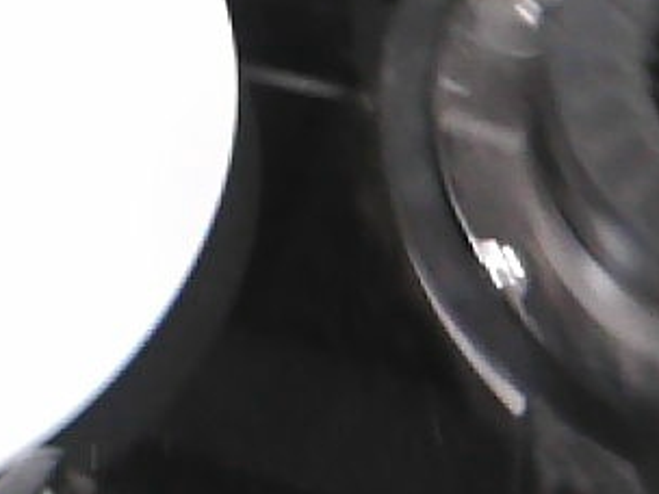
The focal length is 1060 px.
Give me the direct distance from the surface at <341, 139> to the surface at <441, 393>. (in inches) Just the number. 2.6
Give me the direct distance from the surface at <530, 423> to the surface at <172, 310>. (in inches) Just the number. 3.3
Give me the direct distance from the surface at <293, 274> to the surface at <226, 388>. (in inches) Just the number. 1.2
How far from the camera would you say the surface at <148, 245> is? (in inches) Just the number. 9.2
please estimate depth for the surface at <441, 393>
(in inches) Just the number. 9.2
